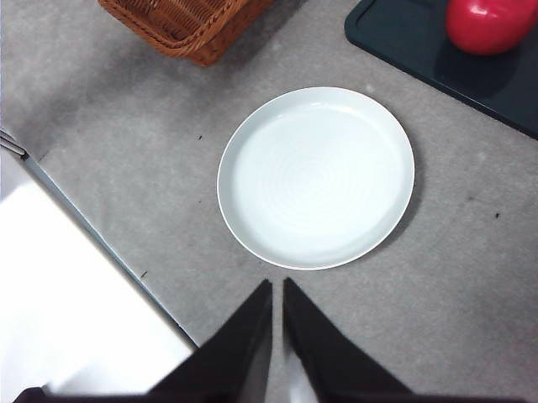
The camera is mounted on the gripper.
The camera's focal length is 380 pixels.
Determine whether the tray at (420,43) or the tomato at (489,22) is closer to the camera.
the tomato
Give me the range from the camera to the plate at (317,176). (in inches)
It's about 14.5 inches away.
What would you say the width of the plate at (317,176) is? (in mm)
Close to 186 millimeters.
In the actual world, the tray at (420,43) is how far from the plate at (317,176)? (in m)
0.174 meters or so.
